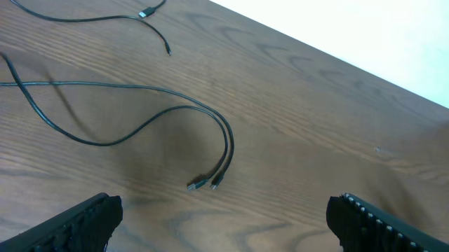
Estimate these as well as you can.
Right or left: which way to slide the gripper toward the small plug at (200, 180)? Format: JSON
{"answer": "left"}
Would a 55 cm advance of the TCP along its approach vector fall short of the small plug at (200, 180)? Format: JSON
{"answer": false}
